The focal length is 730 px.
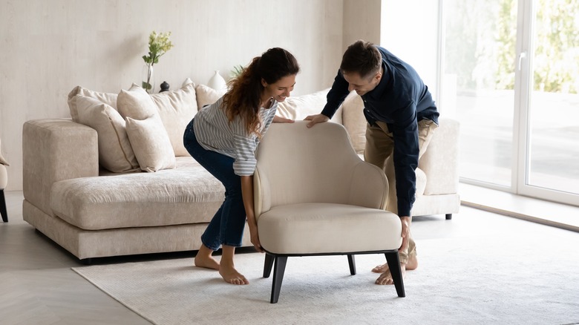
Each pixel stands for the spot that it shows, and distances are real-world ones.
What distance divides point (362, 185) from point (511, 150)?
2.93 meters

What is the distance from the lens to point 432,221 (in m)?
4.80

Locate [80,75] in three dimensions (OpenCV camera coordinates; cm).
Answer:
(-171, -72, 599)

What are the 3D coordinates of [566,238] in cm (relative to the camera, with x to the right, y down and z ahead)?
(162, 44, 427)

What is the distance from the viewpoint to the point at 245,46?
6.66 metres

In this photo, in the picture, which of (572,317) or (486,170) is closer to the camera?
(572,317)

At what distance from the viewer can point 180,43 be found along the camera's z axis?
6.38m

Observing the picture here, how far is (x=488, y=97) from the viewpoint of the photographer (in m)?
6.01

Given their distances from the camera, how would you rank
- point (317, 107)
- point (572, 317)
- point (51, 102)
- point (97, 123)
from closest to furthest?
point (572, 317), point (97, 123), point (317, 107), point (51, 102)

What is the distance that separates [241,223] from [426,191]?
182 centimetres

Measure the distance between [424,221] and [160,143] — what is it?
5.88 feet

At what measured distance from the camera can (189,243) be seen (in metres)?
3.73

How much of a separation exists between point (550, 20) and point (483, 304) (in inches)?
121

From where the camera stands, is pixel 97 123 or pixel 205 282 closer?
pixel 205 282

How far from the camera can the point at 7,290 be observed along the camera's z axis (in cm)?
312

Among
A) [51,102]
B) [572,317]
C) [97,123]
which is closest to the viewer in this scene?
[572,317]

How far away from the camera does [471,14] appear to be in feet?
20.4

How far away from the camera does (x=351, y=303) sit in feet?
9.74

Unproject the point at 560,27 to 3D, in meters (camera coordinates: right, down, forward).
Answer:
(1.95, -0.97, 5.25)

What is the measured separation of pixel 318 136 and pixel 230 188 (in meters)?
0.46

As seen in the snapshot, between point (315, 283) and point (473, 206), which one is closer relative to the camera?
point (315, 283)

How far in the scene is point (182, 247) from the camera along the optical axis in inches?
146

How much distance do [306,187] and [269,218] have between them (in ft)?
1.26
